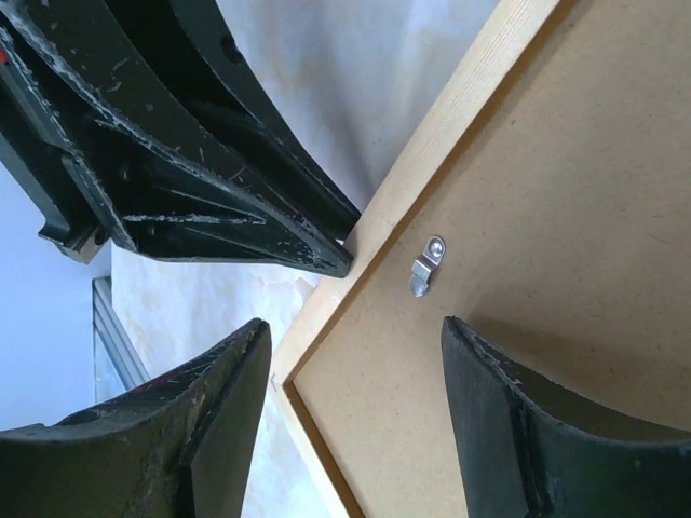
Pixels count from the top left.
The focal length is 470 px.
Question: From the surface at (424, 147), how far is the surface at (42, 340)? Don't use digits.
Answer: sixty-one centimetres

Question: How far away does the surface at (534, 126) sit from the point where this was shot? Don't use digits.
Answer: twelve centimetres

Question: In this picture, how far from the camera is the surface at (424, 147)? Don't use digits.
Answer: fourteen centimetres

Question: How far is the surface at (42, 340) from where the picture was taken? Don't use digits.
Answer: fifty-eight centimetres

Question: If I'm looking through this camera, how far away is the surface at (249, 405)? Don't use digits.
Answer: twelve centimetres

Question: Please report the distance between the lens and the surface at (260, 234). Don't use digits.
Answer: seventeen centimetres

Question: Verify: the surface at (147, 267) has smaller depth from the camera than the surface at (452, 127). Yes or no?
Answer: no

